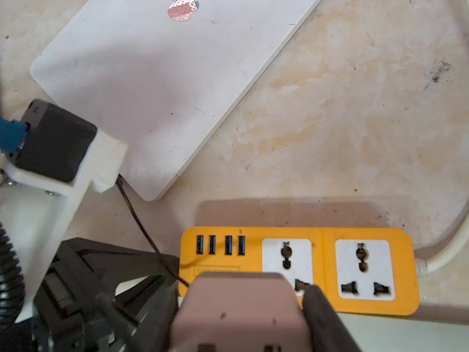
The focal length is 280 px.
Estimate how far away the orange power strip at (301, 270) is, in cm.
18.7
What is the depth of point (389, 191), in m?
0.22
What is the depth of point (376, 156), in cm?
23.0
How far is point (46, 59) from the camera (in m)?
0.31
